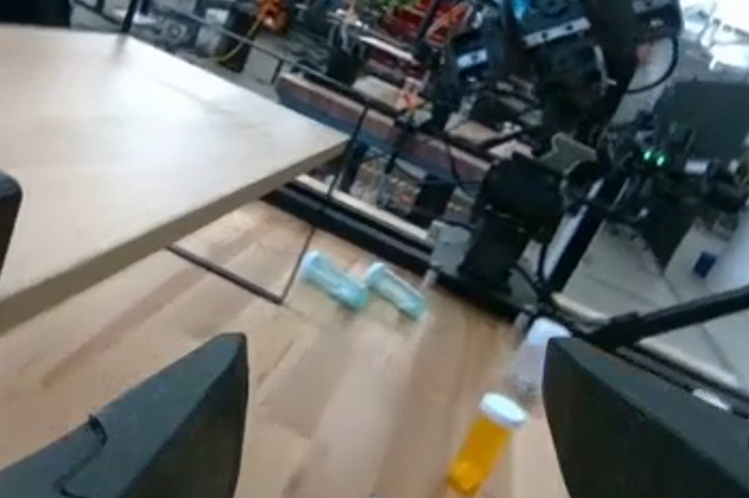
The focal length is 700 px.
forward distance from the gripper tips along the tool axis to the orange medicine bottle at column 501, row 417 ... 25.1 cm
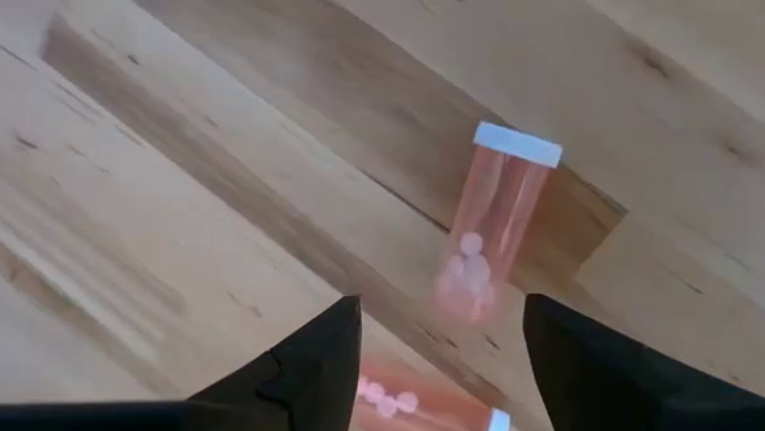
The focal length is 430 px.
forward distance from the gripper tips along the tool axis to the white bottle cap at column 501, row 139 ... 4.0 cm
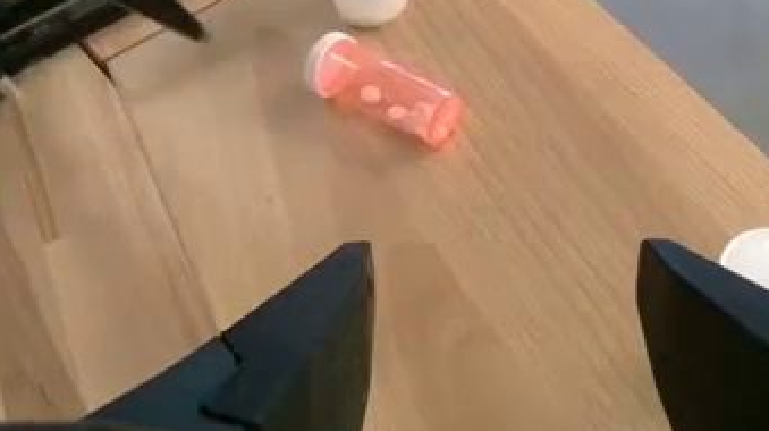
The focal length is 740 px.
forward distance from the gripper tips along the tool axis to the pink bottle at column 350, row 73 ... 20.8 cm
